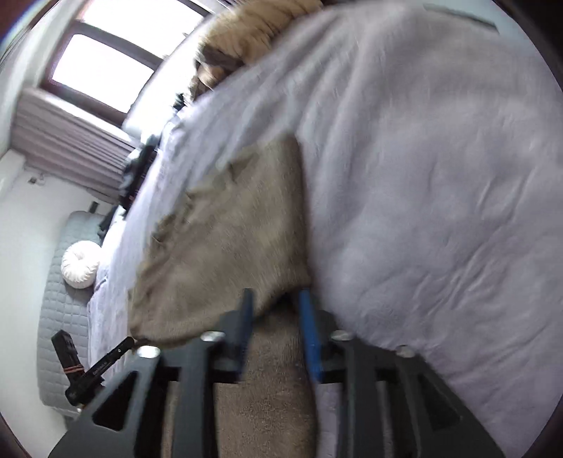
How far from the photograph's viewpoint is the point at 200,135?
36.8cm

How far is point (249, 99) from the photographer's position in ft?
0.922

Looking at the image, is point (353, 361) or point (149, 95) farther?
point (149, 95)

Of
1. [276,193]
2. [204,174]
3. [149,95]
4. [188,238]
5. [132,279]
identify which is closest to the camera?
[276,193]

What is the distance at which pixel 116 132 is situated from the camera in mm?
1351

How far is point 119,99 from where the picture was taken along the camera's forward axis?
128.1 centimetres

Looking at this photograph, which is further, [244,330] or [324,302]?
[324,302]

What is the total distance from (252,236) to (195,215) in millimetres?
145

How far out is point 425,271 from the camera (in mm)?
81

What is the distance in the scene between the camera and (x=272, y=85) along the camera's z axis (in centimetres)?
24.6

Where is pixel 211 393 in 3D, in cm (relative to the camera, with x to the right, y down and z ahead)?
(-2.0, 4.7, 5.3)

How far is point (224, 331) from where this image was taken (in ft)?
0.279

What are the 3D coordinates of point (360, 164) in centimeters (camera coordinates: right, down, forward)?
(5.6, -5.0, 12.9)

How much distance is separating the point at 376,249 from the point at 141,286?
1.334 ft

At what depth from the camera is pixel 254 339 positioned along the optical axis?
0.472 ft

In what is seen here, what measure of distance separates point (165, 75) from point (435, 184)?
1.992 metres

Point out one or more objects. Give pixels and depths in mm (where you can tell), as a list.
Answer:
- sweater (225,254): 200 mm
- white round cushion (80,261)

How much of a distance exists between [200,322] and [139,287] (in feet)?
0.829
